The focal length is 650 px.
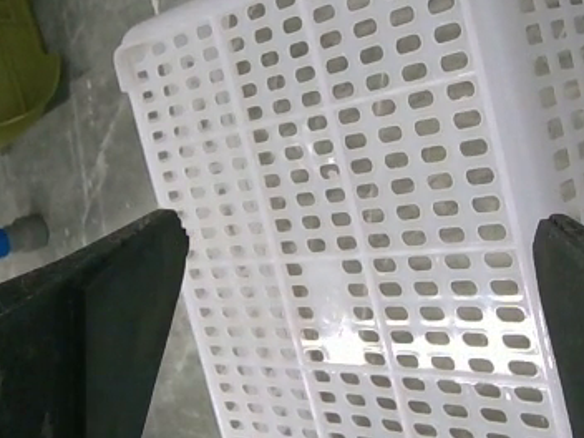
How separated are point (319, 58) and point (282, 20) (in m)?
0.022

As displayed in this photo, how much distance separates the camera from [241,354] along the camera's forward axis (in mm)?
314

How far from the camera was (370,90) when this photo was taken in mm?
224

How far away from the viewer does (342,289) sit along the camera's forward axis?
0.260 meters

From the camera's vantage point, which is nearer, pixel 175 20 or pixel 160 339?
pixel 160 339

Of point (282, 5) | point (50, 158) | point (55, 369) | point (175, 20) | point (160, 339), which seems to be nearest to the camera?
point (55, 369)

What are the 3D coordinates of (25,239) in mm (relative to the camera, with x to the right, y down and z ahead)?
(-231, 16, 612)

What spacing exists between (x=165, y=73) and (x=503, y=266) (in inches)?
6.71

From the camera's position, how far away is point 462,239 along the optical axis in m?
0.216

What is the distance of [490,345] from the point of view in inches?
8.69

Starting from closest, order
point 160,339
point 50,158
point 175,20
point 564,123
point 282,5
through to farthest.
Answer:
1. point 160,339
2. point 564,123
3. point 282,5
4. point 175,20
5. point 50,158

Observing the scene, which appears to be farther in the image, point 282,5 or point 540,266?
point 282,5

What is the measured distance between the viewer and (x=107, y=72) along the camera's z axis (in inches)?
19.56

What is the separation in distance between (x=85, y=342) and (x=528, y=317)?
0.487 feet

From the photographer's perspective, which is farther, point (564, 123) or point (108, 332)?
point (564, 123)

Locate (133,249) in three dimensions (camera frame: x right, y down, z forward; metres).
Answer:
(-0.028, 0.005, 0.123)

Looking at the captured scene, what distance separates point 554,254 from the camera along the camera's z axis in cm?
13.1

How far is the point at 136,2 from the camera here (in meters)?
0.453

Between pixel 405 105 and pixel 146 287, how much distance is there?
4.67 inches

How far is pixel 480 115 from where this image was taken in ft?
0.657

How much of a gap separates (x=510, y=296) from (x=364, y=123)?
7.7cm

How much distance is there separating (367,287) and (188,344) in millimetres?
300

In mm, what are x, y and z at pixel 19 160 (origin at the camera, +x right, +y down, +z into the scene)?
(-243, -55, 620)
